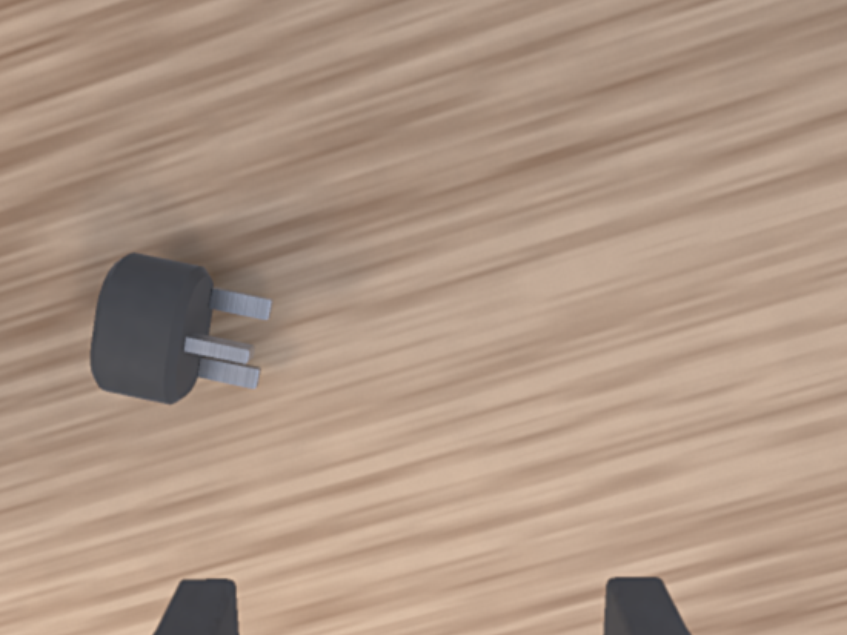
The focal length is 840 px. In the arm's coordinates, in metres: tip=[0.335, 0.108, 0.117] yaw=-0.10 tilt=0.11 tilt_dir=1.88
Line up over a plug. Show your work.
Plug: at (166, 331)
Where the gripper would land: (438, 412)
Offset right in the picture ≈ -0.075 m
Offset up in the picture ≈ 0.032 m
Picture right, in the arm's axes = (cos(yaw), sin(yaw)) = (cos(-0.10), sin(-0.10)) = (0.995, -0.100)
Picture up, in the arm's axes = (-sin(yaw), cos(yaw)) = (0.100, 0.995)
Move = offset right × picture right + offset up × picture up = -0.075 × (0.995, -0.100) + 0.032 × (0.100, 0.995) = (-0.071, 0.039) m
Goal = tip + move = (0.335, 0.108) + (-0.071, 0.039) = (0.264, 0.147) m
Distance to move = √((-0.071)² + 0.039²) = 0.081 m
Already lined up (within 0.02 m)? 0.081 ≥ 0.02, so no
